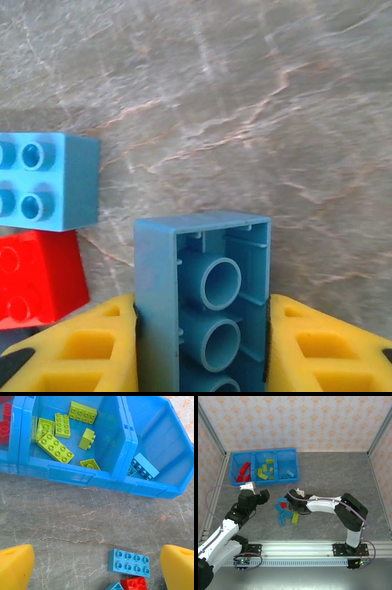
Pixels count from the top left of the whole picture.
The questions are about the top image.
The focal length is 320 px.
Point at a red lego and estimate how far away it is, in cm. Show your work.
Location: (20, 290)
Edges: (15, 234), (34, 326)
Size in pixels = √((34 − 15)² + (326 − 234)²) = 94 px
Actual size ≈ 3.1 cm
Depth = focal length × actual size / size in pixels = 320 × 3.1 / 94 = 10.6 cm
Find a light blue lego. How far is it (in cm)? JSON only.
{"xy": [202, 270], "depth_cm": 7.4}
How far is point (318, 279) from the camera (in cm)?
9.8
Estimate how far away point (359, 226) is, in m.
0.09
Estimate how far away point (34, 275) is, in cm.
10.5
